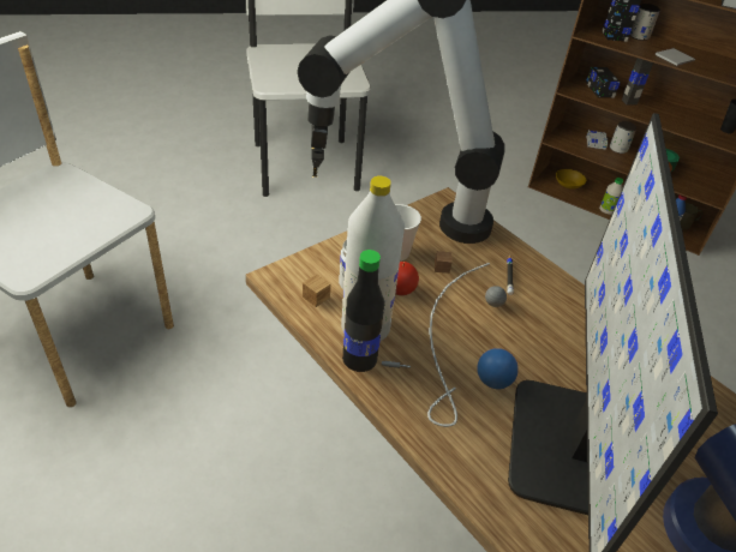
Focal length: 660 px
**Where along the depth axis is the cube at (316, 289), counting from the camera?**
Approximately 118.2 centimeters.

**Let me know the depth of the bottle at (364, 316).**
That's 100.6 centimeters.

**Could you estimate how far the ball at (497, 369) is from the camera?**
Around 104.9 centimeters.

**In the actual world, the bottle at (364, 316) is how far from the ball at (497, 369)?**
That's roughly 23.4 centimeters.

**Give me the depth of the spot at (386, 233).**
It's 98.7 centimeters away.

